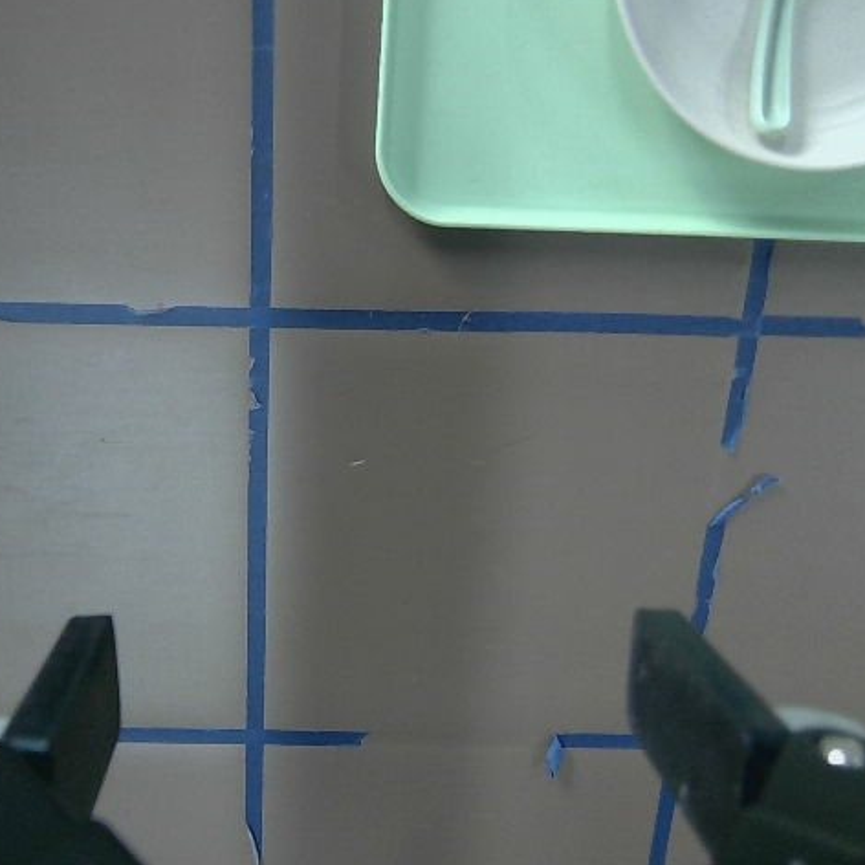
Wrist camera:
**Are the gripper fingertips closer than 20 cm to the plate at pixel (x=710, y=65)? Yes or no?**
no

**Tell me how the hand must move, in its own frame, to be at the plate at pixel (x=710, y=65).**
right 16.2 cm / up 15.1 cm / forward 26.4 cm

